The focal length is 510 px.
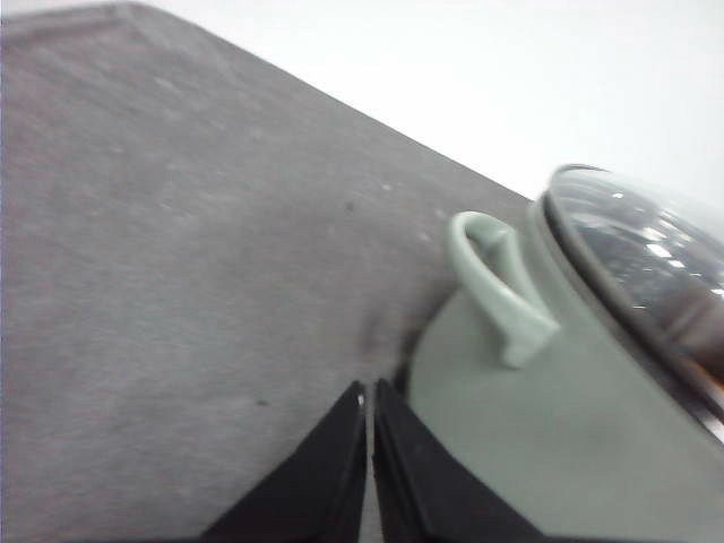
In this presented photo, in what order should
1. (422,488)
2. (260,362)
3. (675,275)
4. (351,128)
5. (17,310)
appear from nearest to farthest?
(422,488), (17,310), (260,362), (675,275), (351,128)

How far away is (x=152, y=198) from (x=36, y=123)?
99 mm

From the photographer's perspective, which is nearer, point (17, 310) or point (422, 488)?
point (422, 488)

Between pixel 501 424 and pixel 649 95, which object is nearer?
pixel 501 424

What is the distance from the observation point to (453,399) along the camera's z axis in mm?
234

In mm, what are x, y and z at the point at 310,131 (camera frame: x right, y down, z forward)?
(-75, -158, 582)

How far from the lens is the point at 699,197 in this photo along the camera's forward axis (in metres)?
0.73

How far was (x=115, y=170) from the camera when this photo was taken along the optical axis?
0.36m

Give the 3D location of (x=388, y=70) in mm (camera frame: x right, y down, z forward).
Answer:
(16, -268, 691)

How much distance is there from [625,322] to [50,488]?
21.4 cm

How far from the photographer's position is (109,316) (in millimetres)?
264

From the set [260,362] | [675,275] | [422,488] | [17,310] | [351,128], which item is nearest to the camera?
[422,488]

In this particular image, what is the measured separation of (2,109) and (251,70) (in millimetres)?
346

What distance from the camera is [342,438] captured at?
9.6 centimetres

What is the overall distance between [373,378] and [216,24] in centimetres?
57.5

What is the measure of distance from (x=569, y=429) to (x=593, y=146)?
62.2cm

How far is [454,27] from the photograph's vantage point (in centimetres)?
65.4

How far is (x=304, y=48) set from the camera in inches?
27.04

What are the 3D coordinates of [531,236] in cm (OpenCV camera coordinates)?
(6.8, -1.5, 22.6)

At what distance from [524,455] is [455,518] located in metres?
0.14

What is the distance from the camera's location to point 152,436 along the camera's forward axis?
22.5 centimetres

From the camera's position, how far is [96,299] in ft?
0.88

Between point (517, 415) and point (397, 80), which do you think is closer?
point (517, 415)
